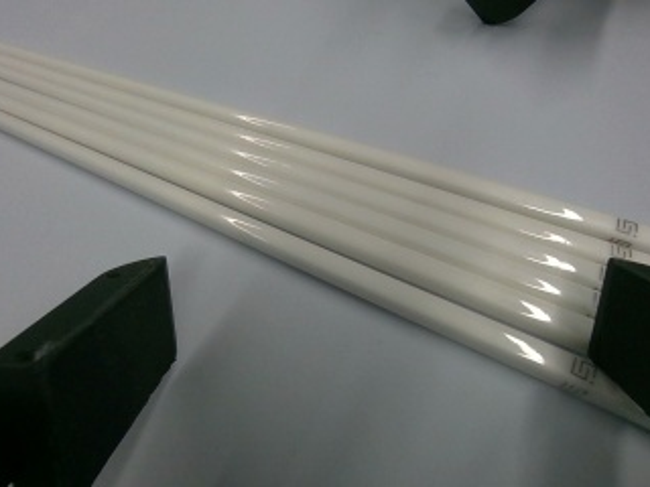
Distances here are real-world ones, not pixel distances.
From the spot at pixel 642,118, how far is the spot at pixel 612,27? Don't use digits.

Five centimetres

how much farther is the spot at pixel 642,118 compared to the spot at pixel 388,303
Don't use digits.

Three centimetres

Tell me how far into the scene the spot at pixel 384,189 sits, measured from the camera. Don't use digits.

Twelve centimetres

Give me the direct distance from the spot at pixel 388,303 to the spot at pixel 498,201. Don't use digits.

Four centimetres

Give me the depth of the spot at pixel 466,80. Don't use digits.

Fifteen centimetres

I'm trying to tell which is farther from the camera, the spot at pixel 498,201 or the spot at pixel 612,27.

The spot at pixel 612,27

Less than 20 centimetres between the lens and the spot at pixel 352,447?

Yes

